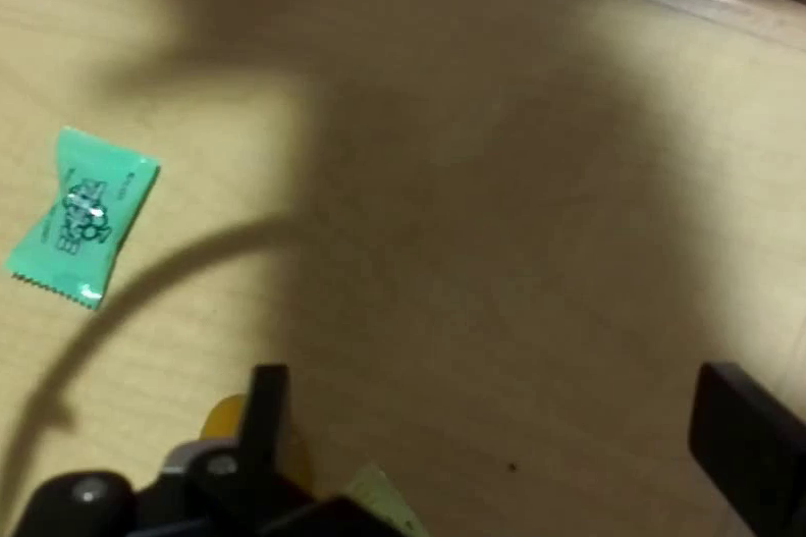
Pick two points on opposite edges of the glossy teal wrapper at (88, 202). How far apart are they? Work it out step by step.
Physical size ≈ 5.7 cm
Edges: (52, 292), (112, 145)
Apparent size = √((112 − 52)² + (292 − 145)²) = 159 px
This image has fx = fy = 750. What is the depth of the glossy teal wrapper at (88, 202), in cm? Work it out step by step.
Depth = focal length × physical size / apparent size = 750 × 5.7 / 159 = 26.9 cm
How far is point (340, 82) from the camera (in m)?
0.272
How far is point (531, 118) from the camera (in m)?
0.258
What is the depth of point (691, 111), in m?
0.251
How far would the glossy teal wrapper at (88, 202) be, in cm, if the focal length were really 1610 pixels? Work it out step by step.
Depth = focal length × physical size / apparent size = 1610 × 5.7 / 159 = 57.7 cm
